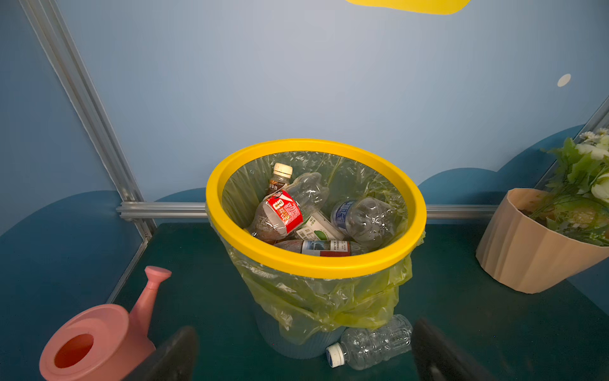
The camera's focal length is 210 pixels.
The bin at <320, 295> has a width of 23.4cm.
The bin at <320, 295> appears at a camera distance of 20.1cm.
